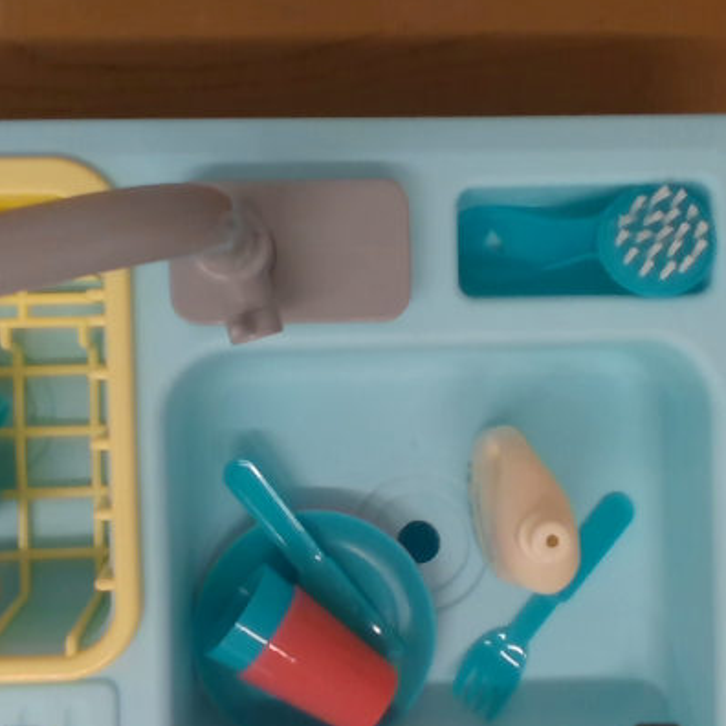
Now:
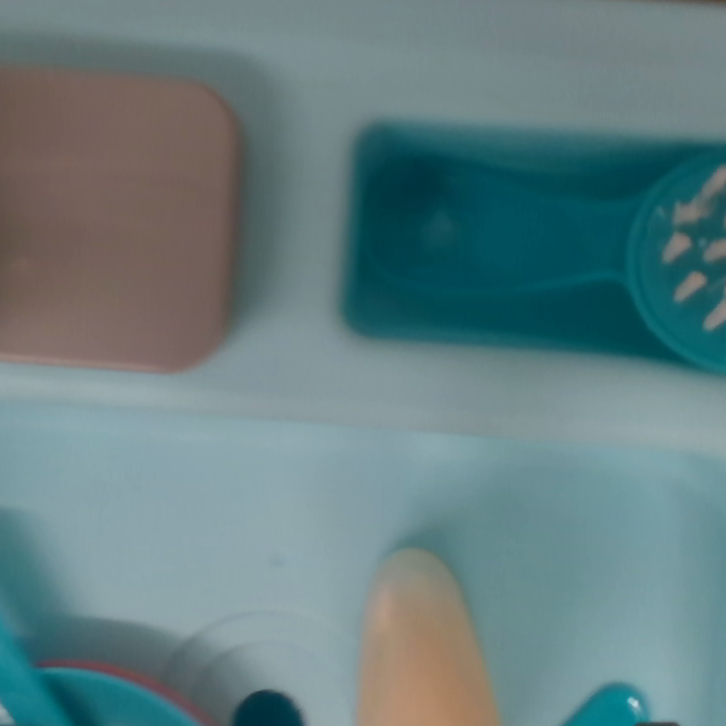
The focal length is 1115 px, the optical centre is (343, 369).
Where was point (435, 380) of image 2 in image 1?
[510, 315]
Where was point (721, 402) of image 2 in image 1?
[652, 311]
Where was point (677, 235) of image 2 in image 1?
[622, 231]
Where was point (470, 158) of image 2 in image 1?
[509, 204]
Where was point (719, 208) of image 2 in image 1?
[640, 216]
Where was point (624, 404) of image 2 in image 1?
[604, 317]
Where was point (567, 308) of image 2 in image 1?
[569, 275]
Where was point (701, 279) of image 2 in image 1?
[635, 251]
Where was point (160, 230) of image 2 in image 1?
[377, 252]
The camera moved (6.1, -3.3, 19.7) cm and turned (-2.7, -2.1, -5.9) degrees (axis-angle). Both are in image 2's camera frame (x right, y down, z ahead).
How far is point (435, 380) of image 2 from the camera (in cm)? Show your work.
In image 1: (510, 315)
Lens distortion: small
Without the rotation = (510, 315) rotated by (2.7, 2.1, 5.9) degrees = (560, 282)
Disparity in x = 560 - 435 = 125 px
Pixels from centre = 560 - 343 = 217 px
Depth = (focal length * move right - pixels from centre * move ahead) / disparity = (1115 * 6.1 - 217 * 19.7) / 125 = (6801.5 - 4274.9) / 125 = 2526.6 / 125 = 20.2 cm
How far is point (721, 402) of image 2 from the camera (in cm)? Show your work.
In image 1: (652, 311)
Lens distortion: small
Without the rotation = (652, 311) rotated by (2.7, 2.1, 5.9) degrees = (705, 292)
Disparity in y = 292 - 402 = -110 px
Pixels from centre = 292 - 369 = -77 px
Depth = (focal length * move down - pixels from centre * move ahead) / disparity = (1115 * (-3.3) - (-77) * 19.7) / (-110) = (-3679.5 - (-1516.9)) / (-110) = -2162.6 / (-110) = 19.7 cm
